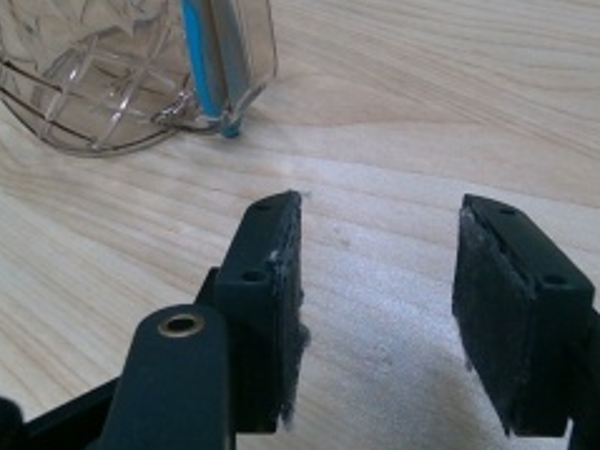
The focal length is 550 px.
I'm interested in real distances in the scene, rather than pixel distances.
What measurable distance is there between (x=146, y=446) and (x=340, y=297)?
0.08 meters

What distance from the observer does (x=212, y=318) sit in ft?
0.24

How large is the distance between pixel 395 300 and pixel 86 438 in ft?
0.26

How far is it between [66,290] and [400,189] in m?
0.09

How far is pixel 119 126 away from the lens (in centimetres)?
16.4

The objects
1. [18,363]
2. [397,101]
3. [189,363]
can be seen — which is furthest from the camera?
[397,101]

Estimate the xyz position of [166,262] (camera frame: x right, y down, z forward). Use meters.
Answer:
(-0.035, 0.010, 0.146)

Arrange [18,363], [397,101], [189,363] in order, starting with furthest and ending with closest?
1. [397,101]
2. [18,363]
3. [189,363]

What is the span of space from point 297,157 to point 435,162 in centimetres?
4.0

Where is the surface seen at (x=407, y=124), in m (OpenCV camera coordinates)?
(0.033, -0.030, 0.162)

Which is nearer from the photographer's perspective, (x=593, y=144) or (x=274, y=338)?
(x=274, y=338)

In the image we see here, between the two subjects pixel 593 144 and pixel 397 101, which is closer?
pixel 593 144

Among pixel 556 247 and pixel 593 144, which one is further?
pixel 593 144

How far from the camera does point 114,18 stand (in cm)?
13.7

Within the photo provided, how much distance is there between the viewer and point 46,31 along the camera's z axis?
13.5 centimetres

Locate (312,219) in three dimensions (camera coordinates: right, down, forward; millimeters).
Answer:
(4, -1, 147)

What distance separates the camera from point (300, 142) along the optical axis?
0.539 ft

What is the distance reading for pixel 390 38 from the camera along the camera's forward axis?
186 millimetres

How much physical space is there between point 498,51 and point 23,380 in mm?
166

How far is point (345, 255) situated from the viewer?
139mm

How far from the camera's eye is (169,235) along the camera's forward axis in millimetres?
151

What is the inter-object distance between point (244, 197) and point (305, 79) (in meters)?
0.05

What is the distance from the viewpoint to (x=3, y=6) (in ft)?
0.42
